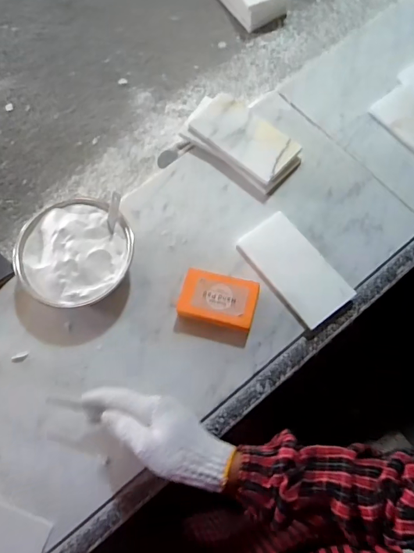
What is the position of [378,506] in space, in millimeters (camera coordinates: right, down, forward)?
(152, 203, 379)

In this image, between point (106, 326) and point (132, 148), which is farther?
point (132, 148)

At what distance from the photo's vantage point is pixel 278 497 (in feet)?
1.28

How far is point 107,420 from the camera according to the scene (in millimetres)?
442

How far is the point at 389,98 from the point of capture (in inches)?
25.13

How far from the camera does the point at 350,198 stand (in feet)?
1.93

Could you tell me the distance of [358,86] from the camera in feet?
2.15

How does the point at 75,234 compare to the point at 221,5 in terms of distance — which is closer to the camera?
the point at 75,234

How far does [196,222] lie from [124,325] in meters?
0.17

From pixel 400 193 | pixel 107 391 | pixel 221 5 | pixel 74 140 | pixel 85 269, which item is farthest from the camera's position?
pixel 221 5

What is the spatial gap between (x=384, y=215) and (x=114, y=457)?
1.514 ft

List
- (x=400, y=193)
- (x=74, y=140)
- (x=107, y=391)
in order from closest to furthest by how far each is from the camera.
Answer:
(x=107, y=391) → (x=400, y=193) → (x=74, y=140)

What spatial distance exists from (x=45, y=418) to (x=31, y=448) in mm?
36

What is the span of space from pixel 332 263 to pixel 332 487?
0.28 m

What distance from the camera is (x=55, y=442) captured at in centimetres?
51.2

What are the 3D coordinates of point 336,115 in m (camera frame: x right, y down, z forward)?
(0.193, -0.240, 0.638)

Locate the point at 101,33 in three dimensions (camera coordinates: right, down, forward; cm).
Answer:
(-18.2, -42.0, 74.0)

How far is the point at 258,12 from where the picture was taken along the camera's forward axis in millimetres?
693

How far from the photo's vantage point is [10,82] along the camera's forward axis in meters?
0.70

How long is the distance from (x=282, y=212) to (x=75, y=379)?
34.7 centimetres

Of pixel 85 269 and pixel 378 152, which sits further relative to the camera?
pixel 378 152

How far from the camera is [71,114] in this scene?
0.68 metres

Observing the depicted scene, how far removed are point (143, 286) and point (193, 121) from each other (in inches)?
9.79
